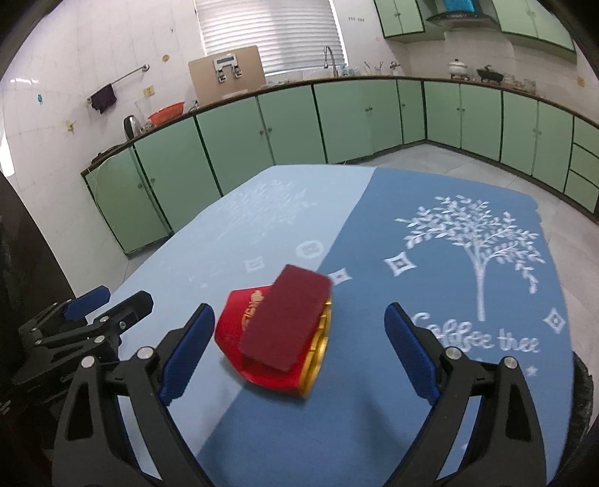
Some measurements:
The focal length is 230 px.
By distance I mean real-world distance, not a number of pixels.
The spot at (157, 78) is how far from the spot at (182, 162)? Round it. approximately 3 feet
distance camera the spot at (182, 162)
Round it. approximately 4 feet
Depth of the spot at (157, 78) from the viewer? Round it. approximately 4 feet
